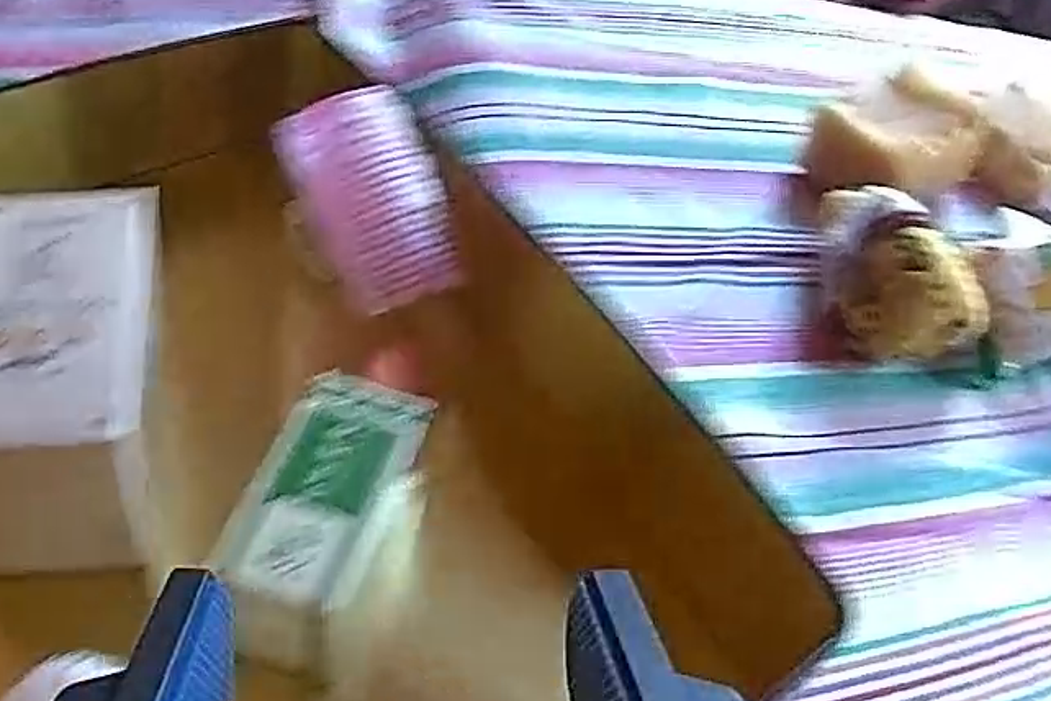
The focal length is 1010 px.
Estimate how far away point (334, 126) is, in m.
0.282
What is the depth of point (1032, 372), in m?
0.342
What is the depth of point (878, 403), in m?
0.320
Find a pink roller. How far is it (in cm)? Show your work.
Pixel: (367, 208)
Endpoints: (325, 98), (416, 302)
Apparent size = √((416 − 325)² + (302 − 98)²) = 223 px
Actual size ≈ 6.4 cm
Depth = focal length × actual size / apparent size = 1010 × 6.4 / 223 = 29.0 cm
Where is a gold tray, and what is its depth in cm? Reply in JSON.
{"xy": [683, 495], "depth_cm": 24.6}
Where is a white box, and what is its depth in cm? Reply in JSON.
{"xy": [45, 331], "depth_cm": 23.8}
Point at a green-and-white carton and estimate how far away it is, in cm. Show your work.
Pixel: (331, 495)
Endpoints: (252, 661), (370, 382)
Apparent size = √((370 − 252)² + (661 − 382)²) = 303 px
Actual size ≈ 7.6 cm
Depth = focal length × actual size / apparent size = 1010 × 7.6 / 303 = 25.3 cm
